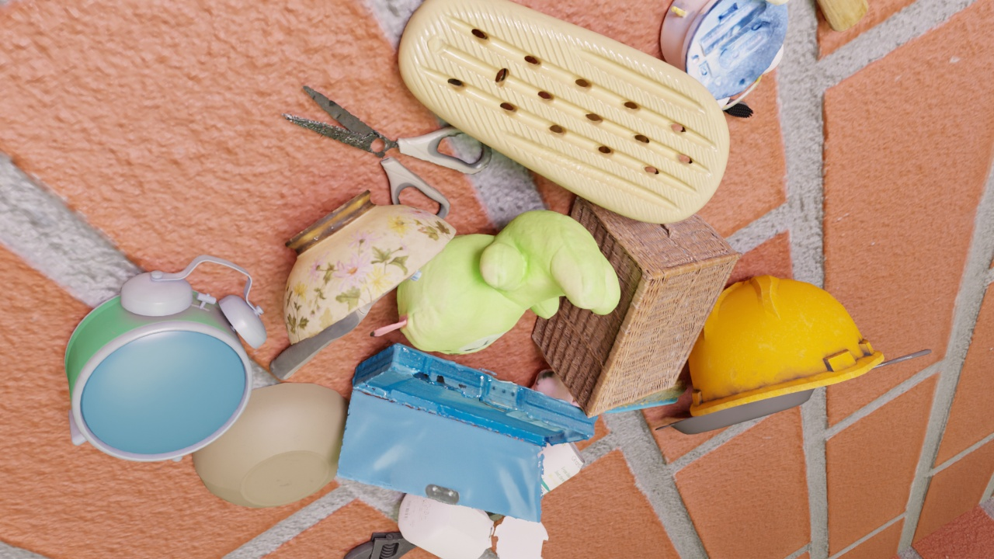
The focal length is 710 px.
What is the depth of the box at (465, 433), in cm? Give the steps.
Endpoints: (353, 377), (592, 436)
Physical span ~ 23.1 cm
Span in pixels = sqrt((592 - 353)**2 + (436 - 377)**2) = 246 px
Depth = focal length * physical span / span in pixels = 710 * 23.1 / 246 = 66.7 cm
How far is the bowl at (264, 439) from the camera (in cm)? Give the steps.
Endpoints: (192, 455), (339, 455)
Physical span ~ 13.9 cm
Span in pixels = 339 - 192 = 147 px
Depth = focal length * physical span / span in pixels = 710 * 13.9 / 147 = 67.1 cm
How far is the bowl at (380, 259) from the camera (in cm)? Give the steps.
Endpoints: (289, 338), (455, 229)
Physical span ~ 14.5 cm
Span in pixels = sqrt((455 - 289)**2 + (338 - 229)**2) = 199 px
Depth = focal length * physical span / span in pixels = 710 * 14.5 / 199 = 51.7 cm
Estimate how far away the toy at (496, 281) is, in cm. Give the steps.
Endpoints: (372, 335), (613, 266)
Physical span ~ 20.4 cm
Span in pixels = sqrt((613 - 372)**2 + (335 - 266)**2) = 251 px
Depth = focal length * physical span / span in pixels = 710 * 20.4 / 251 = 57.7 cm
